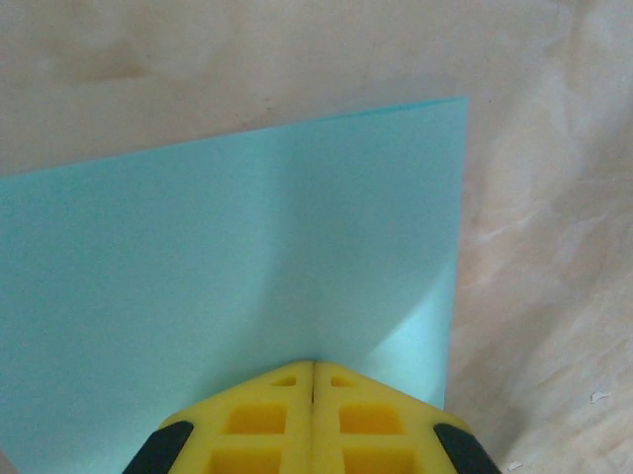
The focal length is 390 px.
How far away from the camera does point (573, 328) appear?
0.470ft

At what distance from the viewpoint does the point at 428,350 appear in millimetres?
110

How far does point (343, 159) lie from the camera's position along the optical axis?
76 millimetres

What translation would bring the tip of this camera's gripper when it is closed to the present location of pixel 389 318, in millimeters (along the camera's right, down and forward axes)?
(19, -14, 5)

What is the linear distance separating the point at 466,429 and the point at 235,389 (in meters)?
0.042

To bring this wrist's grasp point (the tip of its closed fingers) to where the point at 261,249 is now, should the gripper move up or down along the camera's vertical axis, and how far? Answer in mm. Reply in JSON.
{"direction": "up", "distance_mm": 33}

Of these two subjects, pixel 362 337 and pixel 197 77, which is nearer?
pixel 197 77

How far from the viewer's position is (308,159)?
0.238 feet

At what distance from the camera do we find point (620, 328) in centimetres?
16.1

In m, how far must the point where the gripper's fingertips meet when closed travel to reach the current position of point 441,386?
0.049

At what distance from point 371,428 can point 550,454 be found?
159mm

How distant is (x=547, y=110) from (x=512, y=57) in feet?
0.064

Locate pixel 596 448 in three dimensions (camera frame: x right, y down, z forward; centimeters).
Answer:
(15.0, 11.0, 20.2)

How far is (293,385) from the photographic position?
0.078m

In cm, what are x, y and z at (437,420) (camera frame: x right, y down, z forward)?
(2.1, 3.0, 6.5)

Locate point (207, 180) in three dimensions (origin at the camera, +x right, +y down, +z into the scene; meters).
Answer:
(-0.017, -0.010, 0.066)

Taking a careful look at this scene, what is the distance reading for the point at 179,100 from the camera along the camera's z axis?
0.061 metres

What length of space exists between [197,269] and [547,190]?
0.096m

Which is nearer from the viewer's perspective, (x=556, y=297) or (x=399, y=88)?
(x=399, y=88)

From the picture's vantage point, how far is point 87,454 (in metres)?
0.076

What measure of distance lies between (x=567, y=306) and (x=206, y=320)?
0.126 m

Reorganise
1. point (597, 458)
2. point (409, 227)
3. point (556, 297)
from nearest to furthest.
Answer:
1. point (409, 227)
2. point (556, 297)
3. point (597, 458)

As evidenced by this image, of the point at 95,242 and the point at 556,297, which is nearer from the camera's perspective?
the point at 95,242

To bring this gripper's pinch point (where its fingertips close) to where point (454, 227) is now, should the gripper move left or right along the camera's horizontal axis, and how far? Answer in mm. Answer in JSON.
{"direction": "right", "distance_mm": 35}

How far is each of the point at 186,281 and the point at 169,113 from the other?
0.030 m

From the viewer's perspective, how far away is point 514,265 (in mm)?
113

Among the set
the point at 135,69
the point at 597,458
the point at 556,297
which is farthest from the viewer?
the point at 597,458
